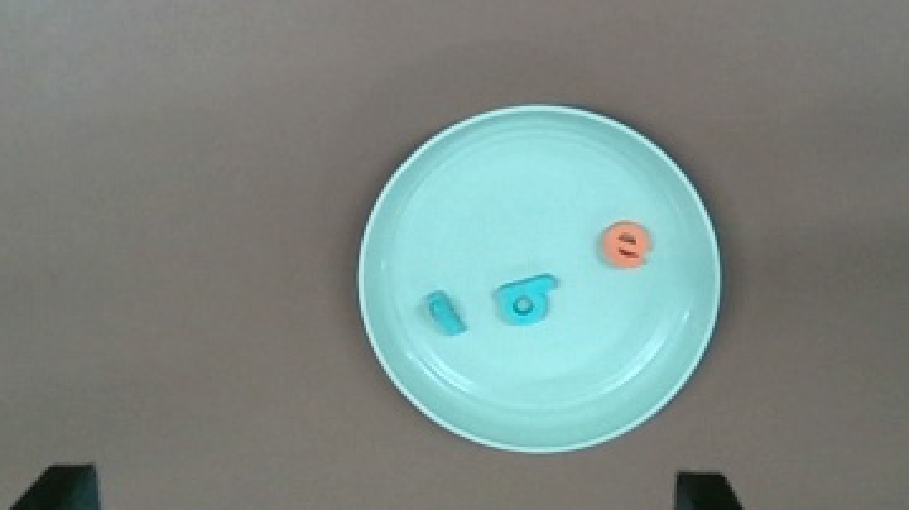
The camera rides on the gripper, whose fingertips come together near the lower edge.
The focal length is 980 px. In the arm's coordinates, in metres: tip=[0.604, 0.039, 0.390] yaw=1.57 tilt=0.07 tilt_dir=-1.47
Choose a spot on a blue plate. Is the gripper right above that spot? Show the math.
Blue plate: pixel (541, 334)
Spot straight below the gripper: (483, 159)
Offset right in the image ≈ 0.033 m
Offset up in the image ≈ -0.102 m
Image right, in the arm's axes = (cos(yaw), sin(yaw)) = (cos(1.57), sin(1.57)) = (0.001, 1.000)
Image up, in the arm's axes = (-sin(yaw), cos(yaw)) = (-1.000, 0.001)
Move = offset right · image right + offset up · image up = 0.033 · (0.001, 1.000) + (-0.102) · (-1.000, 0.001) = (0.102, 0.033) m
New position = tip + move = (0.604, 0.039) + (0.102, 0.033) = (0.706, 0.072) m
Length of the move = √(0.102² + 0.033²) = 0.107 m
Lined up (within 0.02 m)? 0.107 ≥ 0.02, so no
